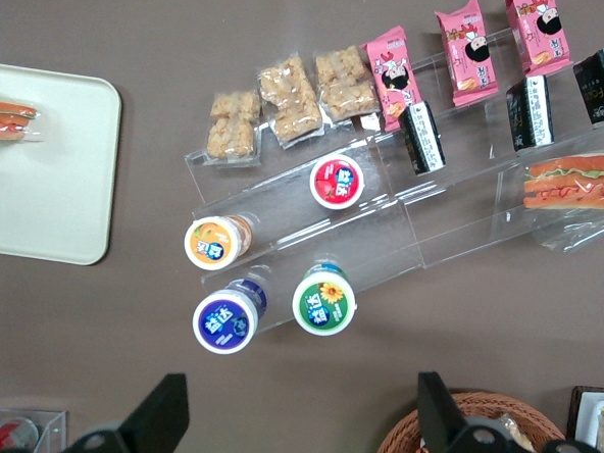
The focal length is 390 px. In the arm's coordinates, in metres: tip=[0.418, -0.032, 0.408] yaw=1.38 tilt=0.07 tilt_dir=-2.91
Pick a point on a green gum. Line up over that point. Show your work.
Green gum: at (325, 299)
Where the gripper would land: (327, 288)
Offset right in the picture ≈ -0.001 m
Offset up in the picture ≈ -0.010 m
Picture right, in the arm's axes = (cos(yaw), sin(yaw)) = (cos(1.38), sin(1.38)) = (0.190, 0.982)
Picture up, in the arm's axes = (-sin(yaw), cos(yaw)) = (-0.982, 0.190)
Move = offset right · picture right + offset up · picture up = -0.001 · (0.190, 0.982) + (-0.010) · (-0.982, 0.190) = (0.010, -0.003) m
Target = tip + move = (0.418, -0.032) + (0.010, -0.003) = (0.428, -0.035) m
Distance to move = √(0.010² + (-0.003)²) = 0.010 m
Lined up before moving (within 0.02 m)? 0.010 < 0.02, so yes
